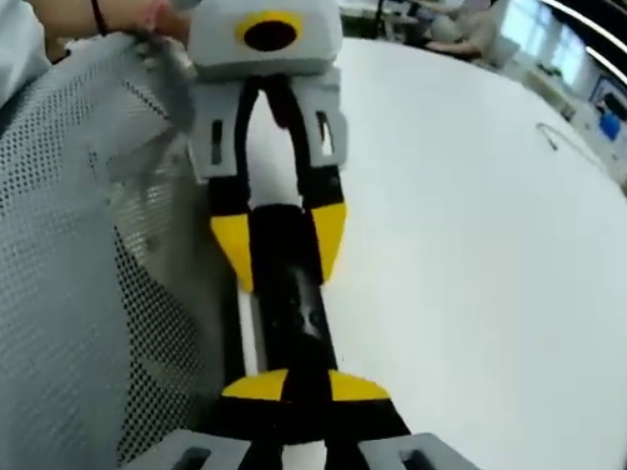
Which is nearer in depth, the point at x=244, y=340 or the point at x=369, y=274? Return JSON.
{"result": "point at x=244, y=340"}
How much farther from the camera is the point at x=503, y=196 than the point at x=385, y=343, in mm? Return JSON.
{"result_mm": 93}
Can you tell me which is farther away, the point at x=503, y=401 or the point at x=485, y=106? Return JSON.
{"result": "point at x=485, y=106"}
